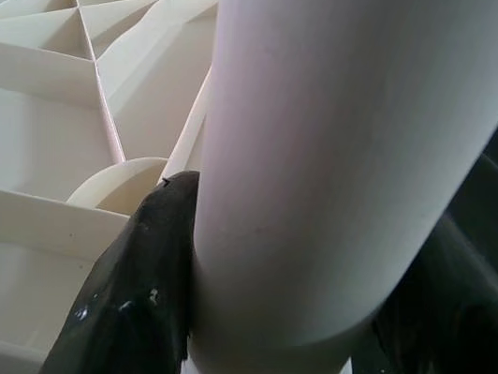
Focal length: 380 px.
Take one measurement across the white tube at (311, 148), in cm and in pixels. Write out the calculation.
True span ≈ 4.1 cm
Edge pixels: (204, 147), (480, 152)
Span in the image = √((480 - 204)² + (152 - 147)²) = 276 px
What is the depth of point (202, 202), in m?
0.060
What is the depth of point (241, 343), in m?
0.063
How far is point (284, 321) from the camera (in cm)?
5.8
